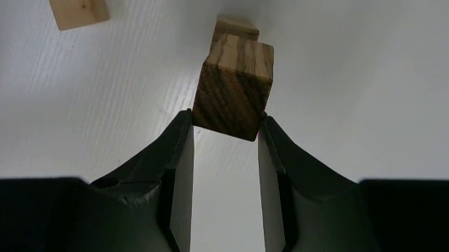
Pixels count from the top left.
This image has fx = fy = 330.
(1) To start with the leftmost of the two items in the image, which should the arm pick up, the darker-grained wood block at (x=236, y=77) or the wooden brick at (x=78, y=5)?
A. the darker-grained wood block
B. the wooden brick
Solution: B
(2) If the arm adds an item to the right end of the row formed by the wooden brick at (x=78, y=5) and the darker-grained wood block at (x=236, y=77), which one does it go next to, the darker-grained wood block at (x=236, y=77) or the wooden brick at (x=78, y=5)?
A. the wooden brick
B. the darker-grained wood block
Solution: B
(3) Would the wooden brick at (x=78, y=5) lead if the wooden brick at (x=78, y=5) and the darker-grained wood block at (x=236, y=77) got reeled in toward the camera together?
A. yes
B. no
Solution: B
